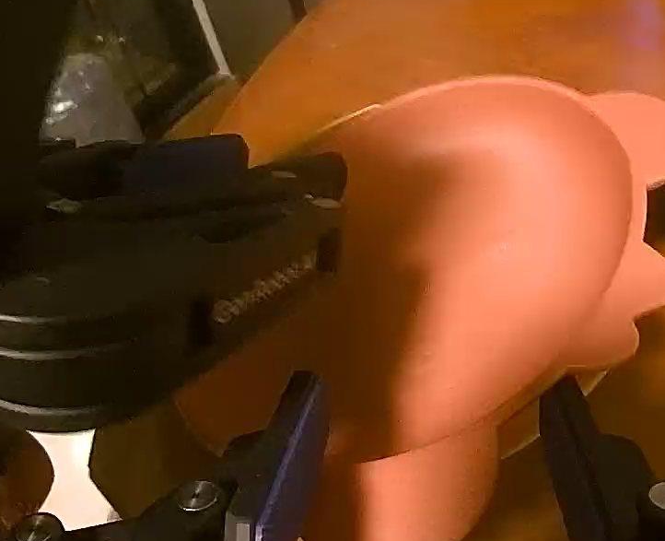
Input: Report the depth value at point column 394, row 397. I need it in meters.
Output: 0.146 m
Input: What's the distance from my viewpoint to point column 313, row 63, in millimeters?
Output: 300 mm
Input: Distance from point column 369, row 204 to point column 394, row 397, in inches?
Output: 3.0 in
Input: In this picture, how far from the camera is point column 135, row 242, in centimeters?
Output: 8.5 cm
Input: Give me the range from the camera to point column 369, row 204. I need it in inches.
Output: 7.8 in
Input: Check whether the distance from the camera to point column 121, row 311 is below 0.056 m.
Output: no
